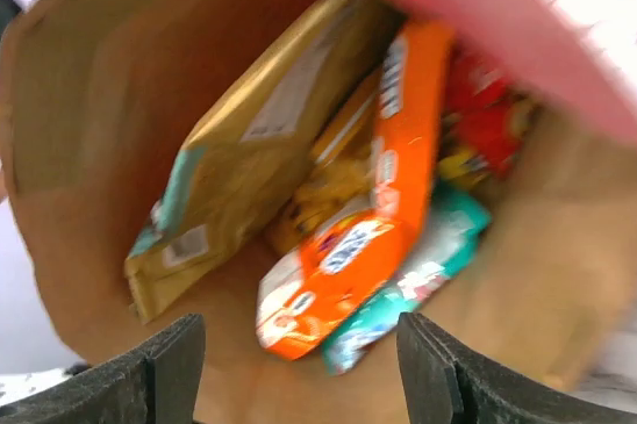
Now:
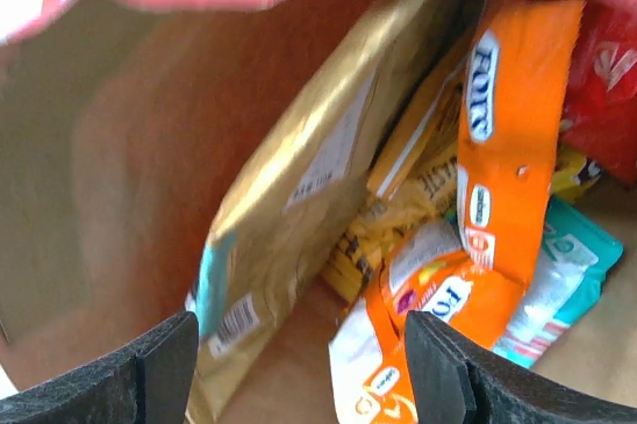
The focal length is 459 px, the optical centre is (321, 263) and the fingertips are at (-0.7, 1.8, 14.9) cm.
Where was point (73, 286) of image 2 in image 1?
[70, 169]
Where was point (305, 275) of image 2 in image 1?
[252, 226]
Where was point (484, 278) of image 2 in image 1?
[386, 225]
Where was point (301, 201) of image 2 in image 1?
[257, 141]
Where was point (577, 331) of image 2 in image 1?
[454, 282]
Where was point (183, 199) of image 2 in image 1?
[164, 130]
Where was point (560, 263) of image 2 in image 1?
[449, 228]
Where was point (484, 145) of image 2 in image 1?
[394, 119]
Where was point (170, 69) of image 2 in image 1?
[174, 23]
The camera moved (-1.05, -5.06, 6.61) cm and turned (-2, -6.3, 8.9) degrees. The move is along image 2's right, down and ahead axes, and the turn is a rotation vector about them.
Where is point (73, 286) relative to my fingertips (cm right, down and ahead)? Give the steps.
Same point in image 1: (70, 169)
Lens distortion: small
Without the rotation = (70, 169) rotated by (2, 6.3, -8.9) degrees = (119, 192)
Disparity in y = 192 − 286 = -94 px
Pixels from centre = 192 − 263 = -71 px
Depth = (focal length × move down − pixels from centre × move ahead) / disparity = (459 × (-5.06) − (-71) × 6.61) / (-94) = (-2322.54 − (-469.31)) / (-94) = -1853.23 / (-94) = 19.7 cm
Right of the camera ≈ -10.8 cm
Down from the camera ≈ 1.0 cm
Offset = (right, down, depth) − fingertips = (-10.8, 1.0, 19.7) − (-0.7, 1.8, 14.9) = (-10.1, -0.8, 4.8) cm
Between the fingers? no
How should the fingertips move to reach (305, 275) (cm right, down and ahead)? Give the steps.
Same point in image 1: (252, 226)
Lens distortion: small
Without the rotation = (252, 226) rotated by (2, 6.3, -8.9) degrees = (297, 218)
Disparity in y = 218 − 275 = -57 px
Pixels from centre = 218 − 263 = -45 px
Depth = (focal length × move down − pixels from centre × move ahead) / disparity = (459 × (-5.06) − (-45) × 6.61) / (-57) = (-2322.54 − (-297.45)) / (-57) = -2025.09 / (-57) = 35.5 cm
Right of the camera = (x − centre x) × depth / focal length = (305 − 321) × 35.5 / 459 = -1.2 cm
Down from the camera = (y − centre y) × depth / focal length = (275 − 263) × 35.5 / 459 = 0.9 cm
Offset = (right, down, depth) − fingertips = (-1.2, 0.9, 35.5) − (-0.7, 1.8, 14.9) = (-0.5, -0.9, 20.6) cm
Between the fingers? no
